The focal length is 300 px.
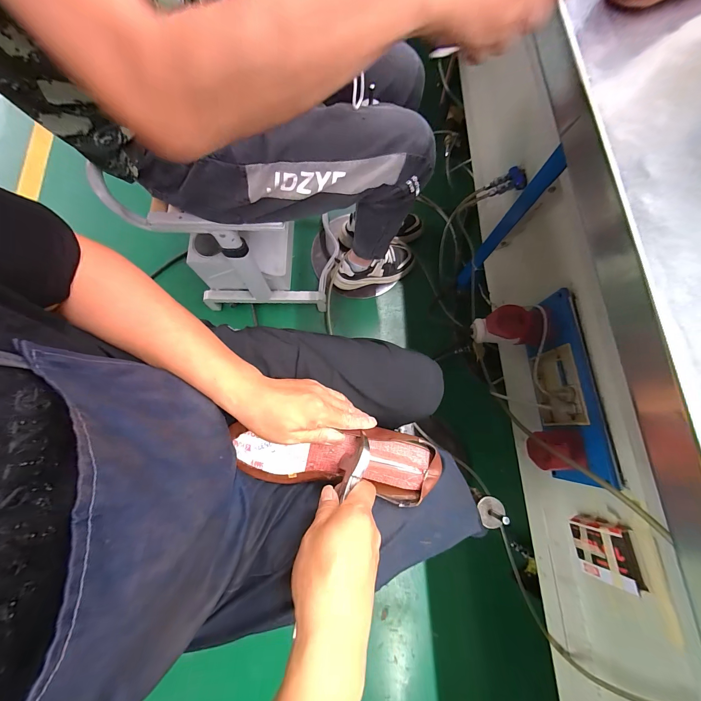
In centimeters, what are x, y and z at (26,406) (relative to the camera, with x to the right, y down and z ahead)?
(-19.5, 3.3, 18.1)

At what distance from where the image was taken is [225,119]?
0.882 feet

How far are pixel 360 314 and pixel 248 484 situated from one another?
76.5 cm

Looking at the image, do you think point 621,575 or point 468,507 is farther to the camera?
point 621,575

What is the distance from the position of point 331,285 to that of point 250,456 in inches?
28.97

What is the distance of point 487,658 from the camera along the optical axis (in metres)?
0.812

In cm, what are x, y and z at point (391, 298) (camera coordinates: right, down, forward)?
(14.1, -18.1, 104.0)

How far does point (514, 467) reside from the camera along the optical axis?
33.77 inches

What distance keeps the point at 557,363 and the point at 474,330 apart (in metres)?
0.175

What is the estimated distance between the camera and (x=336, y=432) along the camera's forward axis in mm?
341

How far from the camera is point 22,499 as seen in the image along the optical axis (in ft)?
0.580

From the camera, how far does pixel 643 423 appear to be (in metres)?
0.469

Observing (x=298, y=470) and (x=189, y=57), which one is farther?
(x=298, y=470)

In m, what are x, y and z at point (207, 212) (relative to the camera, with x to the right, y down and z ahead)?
(-0.269, -0.260, 0.566)

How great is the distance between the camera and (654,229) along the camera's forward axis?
296 mm

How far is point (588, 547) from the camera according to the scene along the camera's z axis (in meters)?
0.526

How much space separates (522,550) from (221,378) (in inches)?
38.16

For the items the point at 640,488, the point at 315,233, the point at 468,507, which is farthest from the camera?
the point at 315,233

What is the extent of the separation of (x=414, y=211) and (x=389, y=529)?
105.5 cm

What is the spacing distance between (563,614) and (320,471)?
65.9 centimetres

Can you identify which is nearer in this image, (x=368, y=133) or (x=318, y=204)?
(x=368, y=133)

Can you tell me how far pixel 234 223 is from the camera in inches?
23.28

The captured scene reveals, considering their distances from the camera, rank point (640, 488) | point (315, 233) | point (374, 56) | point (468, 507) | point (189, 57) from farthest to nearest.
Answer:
point (315, 233), point (640, 488), point (468, 507), point (374, 56), point (189, 57)
